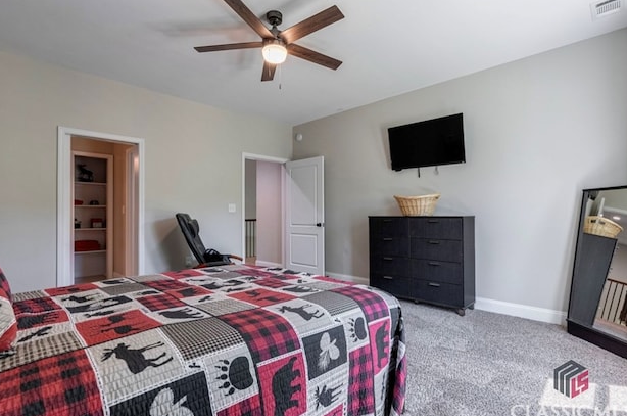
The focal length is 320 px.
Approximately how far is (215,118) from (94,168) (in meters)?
2.49

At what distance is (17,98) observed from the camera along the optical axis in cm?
315

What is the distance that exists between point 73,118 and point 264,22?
8.01ft

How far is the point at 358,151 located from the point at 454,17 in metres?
2.30

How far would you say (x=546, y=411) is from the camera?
1.75 m

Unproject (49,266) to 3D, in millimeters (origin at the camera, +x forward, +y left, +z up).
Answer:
(3326, 2751, -605)

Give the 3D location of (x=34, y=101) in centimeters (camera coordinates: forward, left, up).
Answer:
(324, 284, 108)

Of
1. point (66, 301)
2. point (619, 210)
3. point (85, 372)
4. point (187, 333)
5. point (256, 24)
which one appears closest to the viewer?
point (85, 372)

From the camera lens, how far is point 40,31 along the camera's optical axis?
8.93 feet

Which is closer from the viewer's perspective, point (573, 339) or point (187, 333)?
point (187, 333)

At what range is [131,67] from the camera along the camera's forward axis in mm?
3415

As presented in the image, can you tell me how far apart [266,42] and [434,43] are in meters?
1.58

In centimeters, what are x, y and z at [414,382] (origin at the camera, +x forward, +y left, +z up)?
(202, -63, -109)

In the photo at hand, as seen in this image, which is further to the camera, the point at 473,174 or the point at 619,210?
the point at 473,174

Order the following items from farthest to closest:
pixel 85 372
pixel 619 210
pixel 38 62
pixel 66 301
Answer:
pixel 38 62 > pixel 619 210 > pixel 66 301 > pixel 85 372

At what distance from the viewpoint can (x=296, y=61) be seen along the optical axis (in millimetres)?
3298

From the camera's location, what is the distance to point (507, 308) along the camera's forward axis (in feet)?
11.1

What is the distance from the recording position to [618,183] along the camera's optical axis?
280cm

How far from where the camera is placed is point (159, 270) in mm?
4125

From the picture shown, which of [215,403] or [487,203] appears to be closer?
[215,403]

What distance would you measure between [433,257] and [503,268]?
722 mm

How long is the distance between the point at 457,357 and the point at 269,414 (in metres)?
1.83

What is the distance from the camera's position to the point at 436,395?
1888 millimetres
